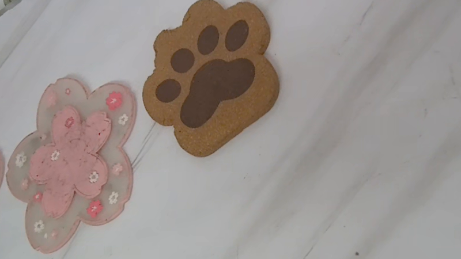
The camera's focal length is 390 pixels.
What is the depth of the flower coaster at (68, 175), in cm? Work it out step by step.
True span ≈ 14.5 cm
Edge pixels: (65, 243), (74, 79)
Span in the image = √((74 − 65)² + (243 − 79)²) = 164 px
Distance from the camera = focal length × true span ÷ span in the image = 390 × 14.5 ÷ 164 = 34.5 cm
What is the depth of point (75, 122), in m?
0.36
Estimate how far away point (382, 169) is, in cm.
23.7
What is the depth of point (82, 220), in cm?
32.9
